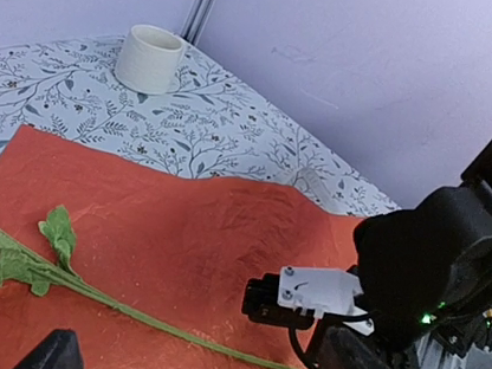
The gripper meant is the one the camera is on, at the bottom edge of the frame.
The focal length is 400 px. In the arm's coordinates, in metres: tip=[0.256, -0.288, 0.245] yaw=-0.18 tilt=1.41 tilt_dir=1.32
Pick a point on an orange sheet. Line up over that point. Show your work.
Orange sheet: at (173, 246)
Going straight down, the gripper lands: below the picture
Gap right in the picture ≈ 0.062 m
Gap up in the picture ≈ 0.238 m
Picture right, in the arm's axes = (cos(yaw), sin(yaw)) = (cos(-0.18), sin(-0.18)) = (0.984, -0.179)
Picture up, in the arm's axes = (-sin(yaw), cos(yaw)) = (0.179, 0.984)
Move = gap right × picture right + gap up × picture up = 0.062 × (0.984, -0.179) + 0.238 × (0.179, 0.984) = (0.104, 0.223) m
Target = tip + move = (0.256, -0.288) + (0.104, 0.223) = (0.360, -0.065) m
Distance to move = √(0.104² + 0.223²) = 0.246 m
Lined up before the move (within 0.02 m)? 0.246 ≥ 0.02, so no
